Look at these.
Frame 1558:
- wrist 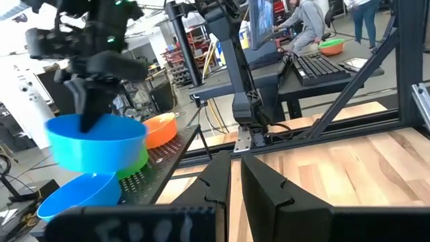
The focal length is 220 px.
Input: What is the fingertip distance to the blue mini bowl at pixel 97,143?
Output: around 0.206 m
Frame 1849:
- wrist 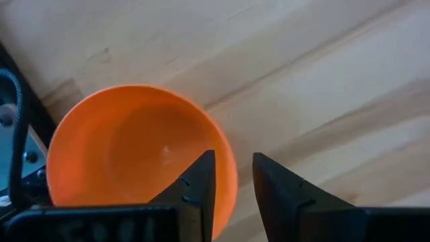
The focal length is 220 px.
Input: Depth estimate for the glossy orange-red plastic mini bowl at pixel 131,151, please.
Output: around 0.170 m
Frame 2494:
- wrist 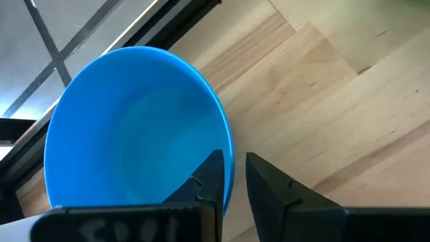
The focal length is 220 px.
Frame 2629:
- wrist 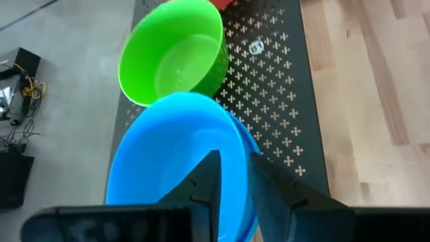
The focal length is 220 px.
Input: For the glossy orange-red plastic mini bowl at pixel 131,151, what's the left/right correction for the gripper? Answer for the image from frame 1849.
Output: left: 0.077 m
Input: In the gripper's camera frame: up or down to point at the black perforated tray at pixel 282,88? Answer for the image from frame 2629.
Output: up
